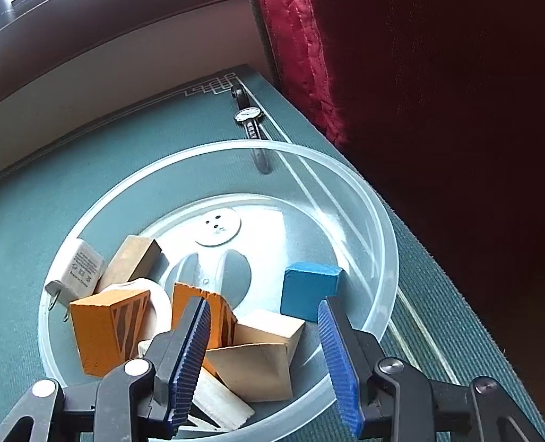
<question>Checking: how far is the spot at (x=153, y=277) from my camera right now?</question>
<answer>219 millimeters</answer>
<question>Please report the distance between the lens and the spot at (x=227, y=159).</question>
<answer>268 millimeters</answer>
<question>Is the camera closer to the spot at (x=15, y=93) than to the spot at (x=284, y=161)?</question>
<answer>nope</answer>
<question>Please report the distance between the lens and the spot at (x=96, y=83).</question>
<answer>444 millimeters</answer>
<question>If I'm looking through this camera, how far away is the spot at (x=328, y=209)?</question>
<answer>233 millimeters</answer>
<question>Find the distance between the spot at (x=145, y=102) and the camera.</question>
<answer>478 millimeters</answer>
